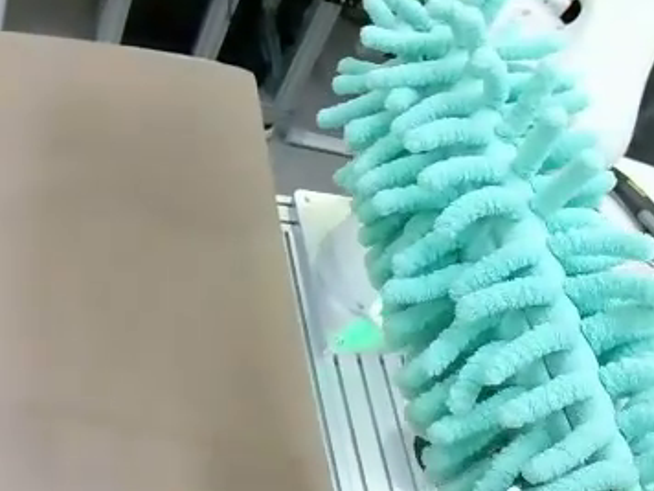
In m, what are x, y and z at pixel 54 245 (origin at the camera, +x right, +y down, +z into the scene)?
(-0.246, -0.006, 0.567)

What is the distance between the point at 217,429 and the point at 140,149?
33.1 cm

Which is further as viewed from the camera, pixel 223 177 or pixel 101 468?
pixel 223 177

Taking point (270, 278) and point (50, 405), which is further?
point (270, 278)

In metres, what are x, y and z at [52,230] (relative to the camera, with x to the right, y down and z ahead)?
(-0.252, -0.019, 0.577)

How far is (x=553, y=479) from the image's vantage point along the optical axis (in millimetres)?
140

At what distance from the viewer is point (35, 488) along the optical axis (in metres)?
0.417

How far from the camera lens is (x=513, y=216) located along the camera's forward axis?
0.169 meters

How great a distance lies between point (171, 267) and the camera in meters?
0.603

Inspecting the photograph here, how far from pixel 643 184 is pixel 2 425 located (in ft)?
3.556

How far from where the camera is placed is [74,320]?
20.62 inches

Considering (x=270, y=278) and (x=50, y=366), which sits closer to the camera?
(x=50, y=366)

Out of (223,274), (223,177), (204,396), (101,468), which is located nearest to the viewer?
(101,468)

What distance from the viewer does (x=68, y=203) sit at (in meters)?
0.607

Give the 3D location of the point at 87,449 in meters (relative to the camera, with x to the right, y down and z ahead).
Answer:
(-0.180, 0.145, 0.452)

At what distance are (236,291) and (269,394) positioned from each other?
110 mm

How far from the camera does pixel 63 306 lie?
0.529 metres

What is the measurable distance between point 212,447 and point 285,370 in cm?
10.6

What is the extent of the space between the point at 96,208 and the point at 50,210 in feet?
0.149

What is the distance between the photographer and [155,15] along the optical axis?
1.975 m

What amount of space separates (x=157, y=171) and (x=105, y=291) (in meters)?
0.170

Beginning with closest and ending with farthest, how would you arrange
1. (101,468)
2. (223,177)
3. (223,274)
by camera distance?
(101,468), (223,274), (223,177)

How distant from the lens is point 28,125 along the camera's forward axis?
0.656 m
